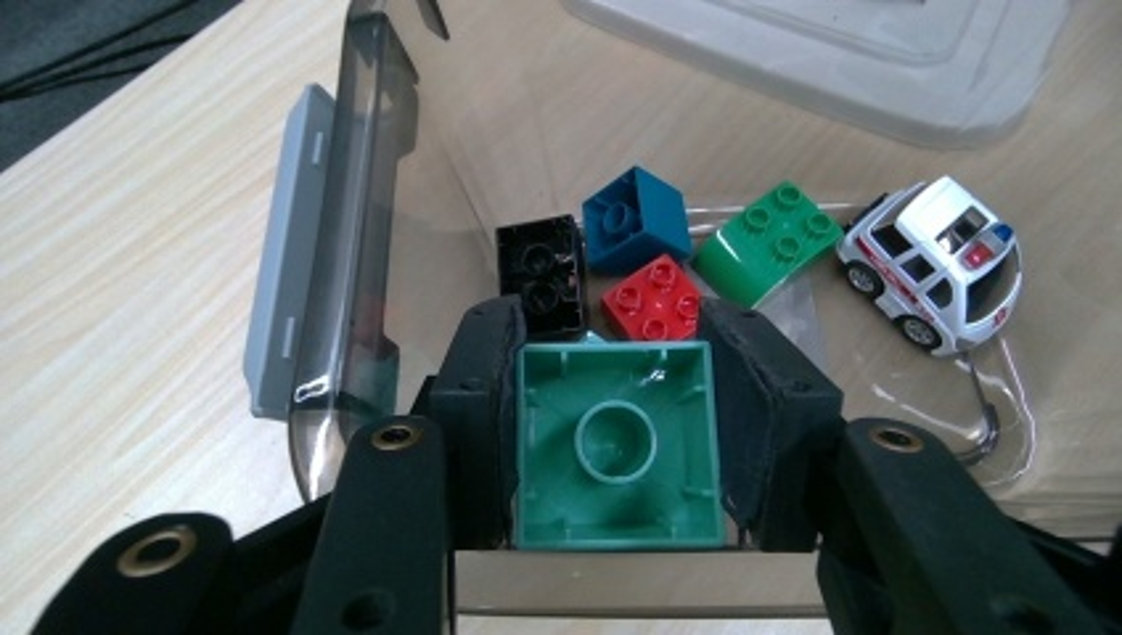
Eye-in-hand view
- more remote of the green brick at 617,459 and the white toy car: the white toy car
- the blue brick at 636,220 depth value: 227 mm
- the black brick at 538,271 observed depth: 225 mm
- the white toy car grasp width: 62 mm
- estimated depth of the red brick at 652,300: 219 mm
- estimated width of the blue brick at 636,220: 42 mm
